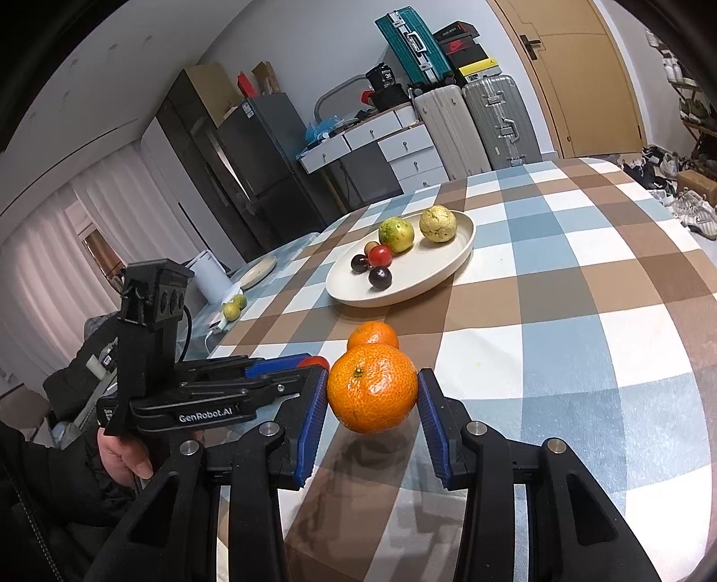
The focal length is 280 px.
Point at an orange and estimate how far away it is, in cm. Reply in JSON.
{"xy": [372, 387], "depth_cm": 10.6}
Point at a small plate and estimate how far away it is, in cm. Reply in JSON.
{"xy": [257, 271], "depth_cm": 104.2}
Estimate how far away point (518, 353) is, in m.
0.177
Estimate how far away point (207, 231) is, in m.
3.084
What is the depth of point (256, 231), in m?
2.809
